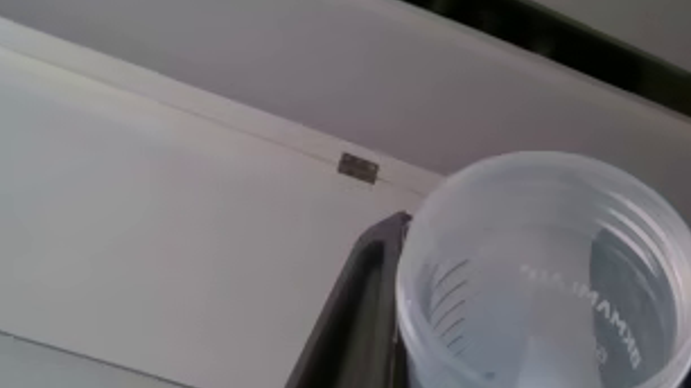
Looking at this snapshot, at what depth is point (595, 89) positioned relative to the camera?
3.320ft

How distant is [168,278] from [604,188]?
899 mm

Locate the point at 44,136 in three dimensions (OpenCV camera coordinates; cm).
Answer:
(-33.5, -6.1, 87.7)

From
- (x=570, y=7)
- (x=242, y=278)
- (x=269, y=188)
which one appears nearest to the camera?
(x=269, y=188)

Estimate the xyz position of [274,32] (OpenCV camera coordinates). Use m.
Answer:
(-0.091, -0.215, 1.031)

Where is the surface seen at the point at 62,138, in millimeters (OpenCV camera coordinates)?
(-314, -59, 873)

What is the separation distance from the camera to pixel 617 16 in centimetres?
143.4

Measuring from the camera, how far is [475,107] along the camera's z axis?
1.034 m

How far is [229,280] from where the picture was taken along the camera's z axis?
928mm

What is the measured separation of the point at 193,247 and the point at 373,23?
380mm

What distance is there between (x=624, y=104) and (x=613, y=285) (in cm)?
99.2

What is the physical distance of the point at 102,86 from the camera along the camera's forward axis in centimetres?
83.4

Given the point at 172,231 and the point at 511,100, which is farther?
the point at 511,100

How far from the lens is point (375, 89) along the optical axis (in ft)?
3.414

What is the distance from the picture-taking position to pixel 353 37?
101.8 cm

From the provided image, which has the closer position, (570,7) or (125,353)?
(125,353)

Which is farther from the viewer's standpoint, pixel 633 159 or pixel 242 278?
pixel 633 159

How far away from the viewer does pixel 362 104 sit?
105.1 centimetres

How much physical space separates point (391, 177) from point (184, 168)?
0.234 metres

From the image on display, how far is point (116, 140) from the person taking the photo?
2.812 feet

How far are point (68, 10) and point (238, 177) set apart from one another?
0.415 m

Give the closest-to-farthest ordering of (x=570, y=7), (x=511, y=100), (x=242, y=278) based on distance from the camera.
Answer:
(x=242, y=278)
(x=511, y=100)
(x=570, y=7)
